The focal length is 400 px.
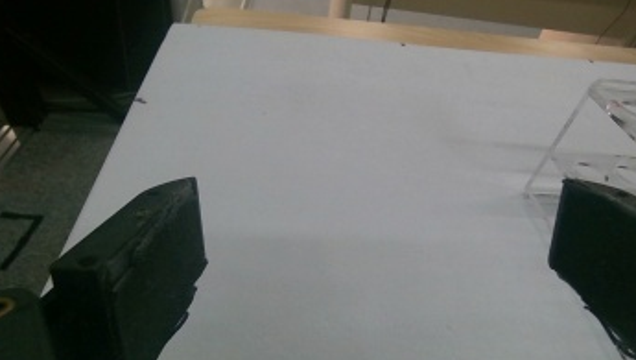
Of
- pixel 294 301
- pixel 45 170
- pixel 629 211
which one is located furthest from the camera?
pixel 45 170

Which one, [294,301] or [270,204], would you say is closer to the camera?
[294,301]

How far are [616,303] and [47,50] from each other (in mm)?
1404

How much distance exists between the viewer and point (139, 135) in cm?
22.8

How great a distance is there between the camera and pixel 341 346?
14.9cm

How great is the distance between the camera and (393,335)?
6.08 inches

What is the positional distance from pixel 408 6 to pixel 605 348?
4.908ft

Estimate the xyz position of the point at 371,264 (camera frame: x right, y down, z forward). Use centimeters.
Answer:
(2.4, 3.8, 17.8)

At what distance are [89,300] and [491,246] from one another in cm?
18.0

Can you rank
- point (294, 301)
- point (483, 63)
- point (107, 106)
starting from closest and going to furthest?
point (294, 301) → point (483, 63) → point (107, 106)

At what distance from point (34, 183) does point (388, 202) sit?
4.082 feet

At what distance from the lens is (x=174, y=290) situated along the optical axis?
0.262 ft

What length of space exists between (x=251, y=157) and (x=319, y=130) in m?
0.050

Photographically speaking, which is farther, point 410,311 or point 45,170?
point 45,170

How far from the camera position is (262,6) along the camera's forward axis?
226.5 centimetres

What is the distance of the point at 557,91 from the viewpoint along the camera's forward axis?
334 millimetres

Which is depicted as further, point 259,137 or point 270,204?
point 259,137

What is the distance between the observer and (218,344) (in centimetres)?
14.4

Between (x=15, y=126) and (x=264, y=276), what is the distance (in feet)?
4.857

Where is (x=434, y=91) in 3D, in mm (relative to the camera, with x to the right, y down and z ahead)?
(90, -68, 308)

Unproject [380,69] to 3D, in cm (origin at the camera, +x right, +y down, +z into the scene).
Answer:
(5.1, -9.0, 32.5)

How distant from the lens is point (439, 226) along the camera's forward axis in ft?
0.661

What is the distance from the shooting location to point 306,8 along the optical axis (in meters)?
2.320
